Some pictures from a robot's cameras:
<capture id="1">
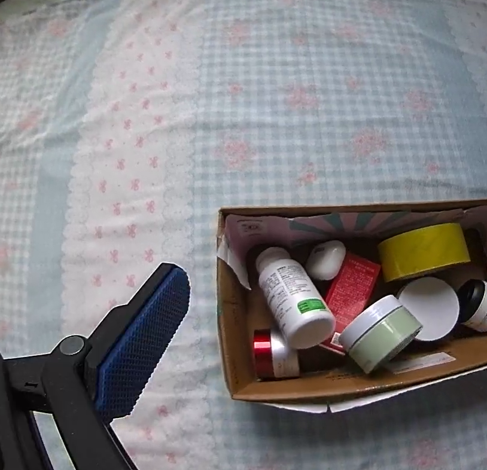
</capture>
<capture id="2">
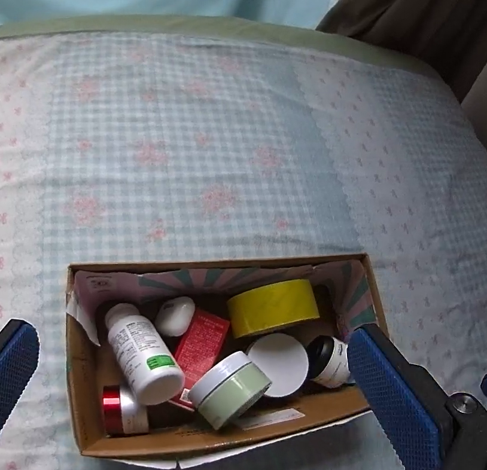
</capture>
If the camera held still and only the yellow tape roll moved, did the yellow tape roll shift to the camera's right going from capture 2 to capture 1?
Yes
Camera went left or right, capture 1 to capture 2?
Right
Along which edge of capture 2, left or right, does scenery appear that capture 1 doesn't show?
Right
